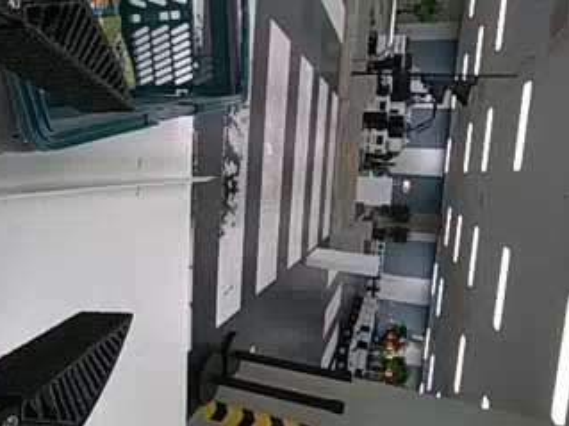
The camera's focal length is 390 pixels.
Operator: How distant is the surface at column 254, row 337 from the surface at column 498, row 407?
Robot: 13.7 ft.
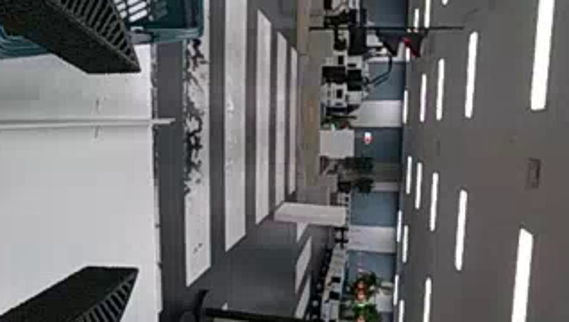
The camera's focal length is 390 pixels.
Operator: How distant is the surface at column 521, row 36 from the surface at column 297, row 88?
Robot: 10.7 ft.
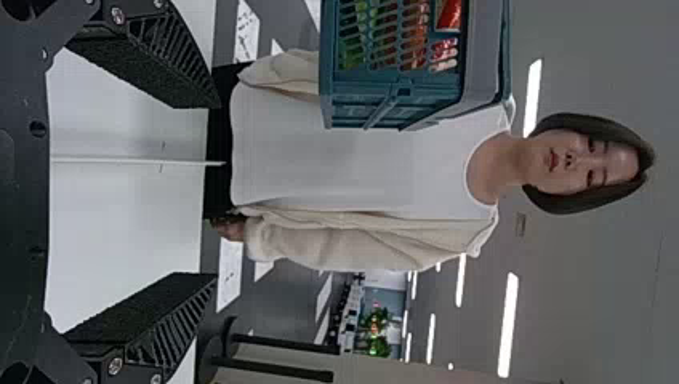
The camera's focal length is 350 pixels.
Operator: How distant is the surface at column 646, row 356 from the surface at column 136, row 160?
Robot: 9.0 ft.
